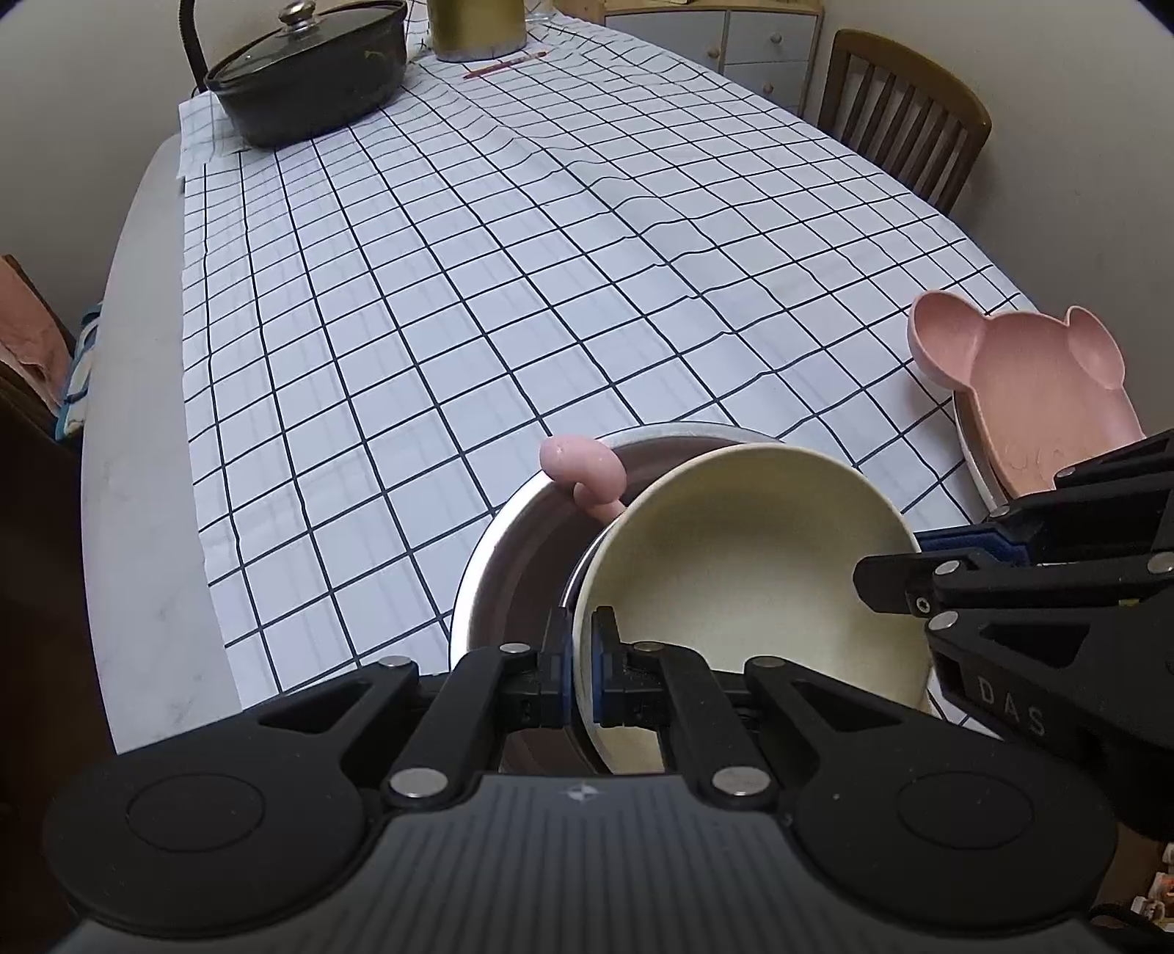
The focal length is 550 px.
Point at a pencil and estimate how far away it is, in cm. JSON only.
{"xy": [507, 64], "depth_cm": 57.4}
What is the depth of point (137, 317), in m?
0.376
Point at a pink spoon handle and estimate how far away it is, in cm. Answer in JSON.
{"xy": [582, 461], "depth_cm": 19.9}
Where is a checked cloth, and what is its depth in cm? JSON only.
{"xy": [513, 257], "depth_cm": 36.9}
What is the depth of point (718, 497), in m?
0.177
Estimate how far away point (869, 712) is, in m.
0.074
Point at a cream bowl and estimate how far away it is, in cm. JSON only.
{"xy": [742, 579], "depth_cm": 18.2}
